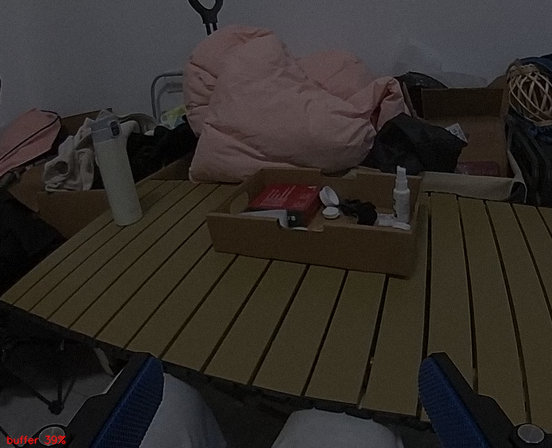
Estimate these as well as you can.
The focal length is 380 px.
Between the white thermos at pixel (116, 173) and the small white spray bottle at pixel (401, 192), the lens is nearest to the small white spray bottle.
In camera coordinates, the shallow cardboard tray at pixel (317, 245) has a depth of 0.527 m.
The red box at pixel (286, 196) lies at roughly 0.676 m from the camera.
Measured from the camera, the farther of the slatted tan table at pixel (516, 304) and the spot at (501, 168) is the spot at (501, 168).
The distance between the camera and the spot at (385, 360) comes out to 0.374 m.
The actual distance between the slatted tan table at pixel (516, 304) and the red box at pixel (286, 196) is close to 0.418 m.
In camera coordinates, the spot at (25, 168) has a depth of 1.291 m.
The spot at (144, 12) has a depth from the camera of 1.256 m.
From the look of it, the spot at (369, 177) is 0.658 m from the camera.
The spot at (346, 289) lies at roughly 0.489 m from the camera.
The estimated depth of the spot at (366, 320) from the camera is 0.431 m.
